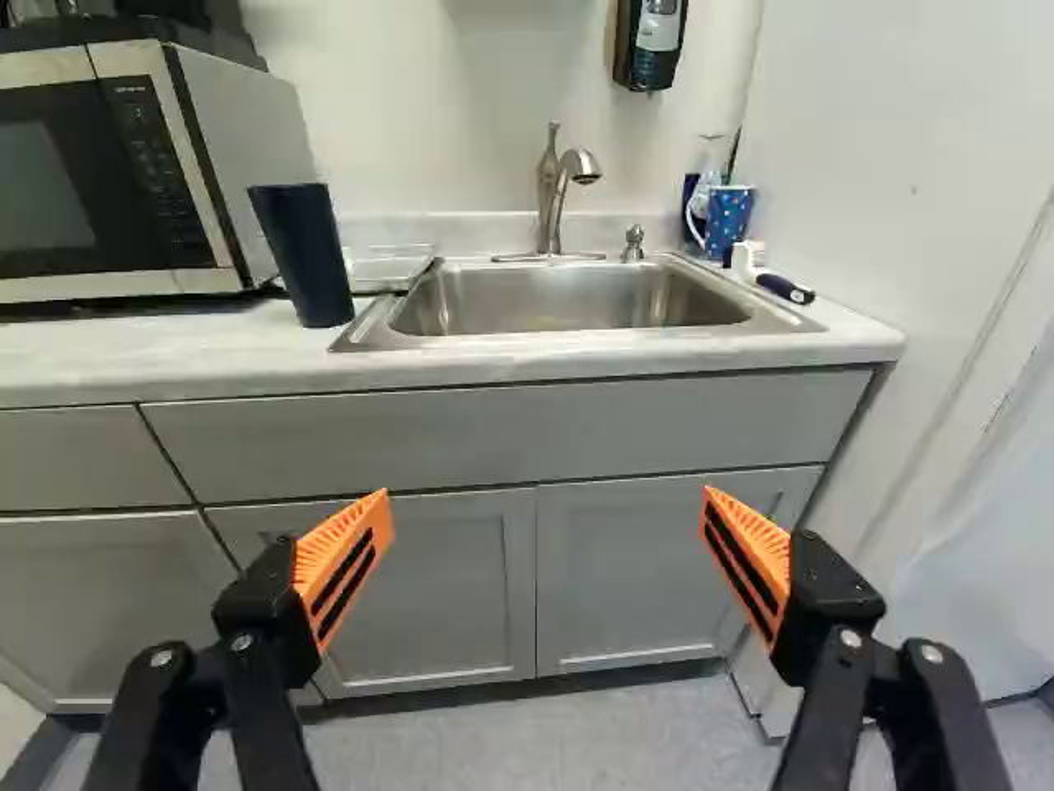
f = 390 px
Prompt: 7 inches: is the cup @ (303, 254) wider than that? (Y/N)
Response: N

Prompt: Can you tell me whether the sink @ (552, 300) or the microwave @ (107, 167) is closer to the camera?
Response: the microwave

